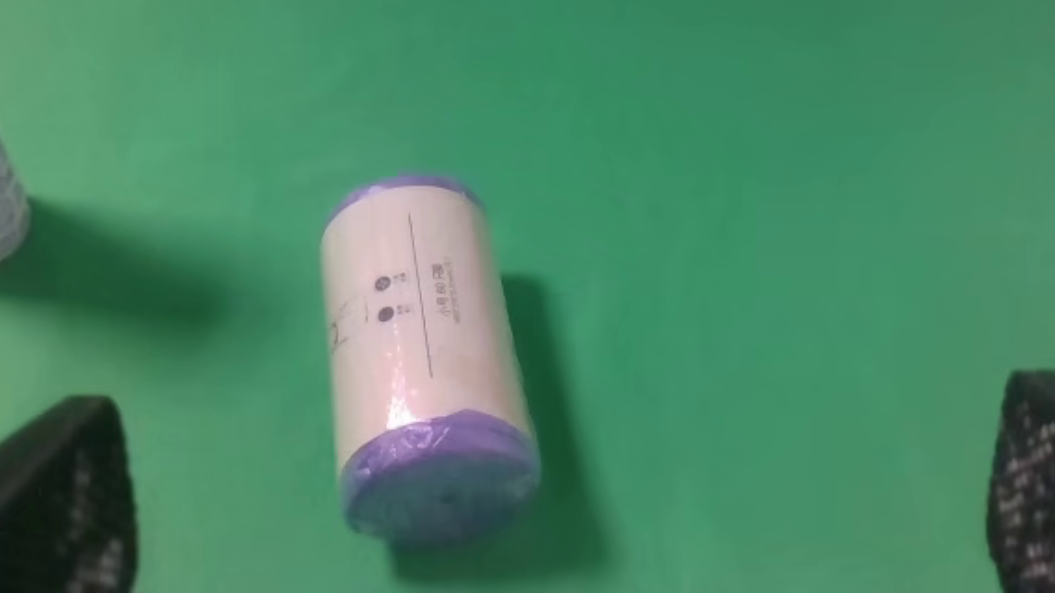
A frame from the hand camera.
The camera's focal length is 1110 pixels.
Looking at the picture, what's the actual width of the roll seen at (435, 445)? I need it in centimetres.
approximately 6.0 centimetres
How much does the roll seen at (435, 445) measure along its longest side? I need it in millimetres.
approximately 125 millimetres
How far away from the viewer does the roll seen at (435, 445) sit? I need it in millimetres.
approximately 331 millimetres
